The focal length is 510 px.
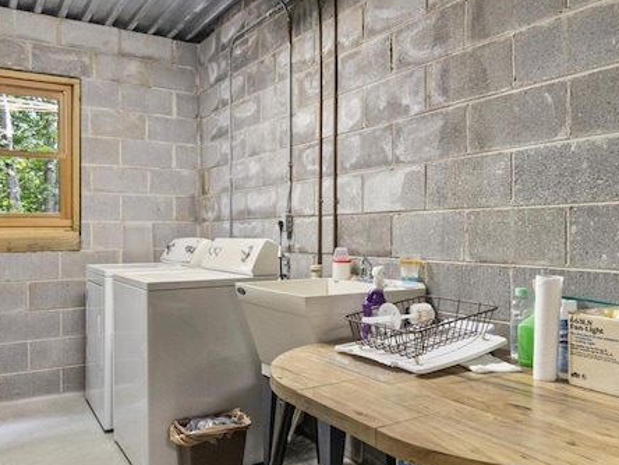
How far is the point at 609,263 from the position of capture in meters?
1.52

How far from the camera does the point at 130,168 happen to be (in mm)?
3774

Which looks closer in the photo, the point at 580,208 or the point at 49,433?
the point at 580,208

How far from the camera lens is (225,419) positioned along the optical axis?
2.32m

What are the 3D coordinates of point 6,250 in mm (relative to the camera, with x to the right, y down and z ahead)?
(-2013, 120, 3346)

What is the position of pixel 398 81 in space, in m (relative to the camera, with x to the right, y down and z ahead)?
(0.38, -0.65, 2.25)

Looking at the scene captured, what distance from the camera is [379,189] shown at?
2.35m

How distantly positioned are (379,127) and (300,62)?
80cm

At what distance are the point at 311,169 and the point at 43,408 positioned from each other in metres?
2.35

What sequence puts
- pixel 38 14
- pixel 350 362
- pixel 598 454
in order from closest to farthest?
1. pixel 598 454
2. pixel 350 362
3. pixel 38 14

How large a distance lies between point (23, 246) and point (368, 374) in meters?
2.95

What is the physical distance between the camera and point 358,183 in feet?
8.12

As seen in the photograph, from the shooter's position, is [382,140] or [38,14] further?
[38,14]

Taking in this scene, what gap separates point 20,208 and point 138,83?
1234 mm

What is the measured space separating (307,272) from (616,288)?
1.59 meters

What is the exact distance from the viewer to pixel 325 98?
8.80 ft

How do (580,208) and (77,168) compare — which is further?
(77,168)

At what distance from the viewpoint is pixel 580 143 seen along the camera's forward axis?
5.23 ft

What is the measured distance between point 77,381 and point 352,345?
2.73 meters

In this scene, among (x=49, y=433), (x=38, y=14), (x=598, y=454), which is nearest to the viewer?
(x=598, y=454)

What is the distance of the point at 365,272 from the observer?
239 cm

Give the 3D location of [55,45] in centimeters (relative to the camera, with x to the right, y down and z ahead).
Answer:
(-176, -129, 351)

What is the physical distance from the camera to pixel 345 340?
1783 millimetres
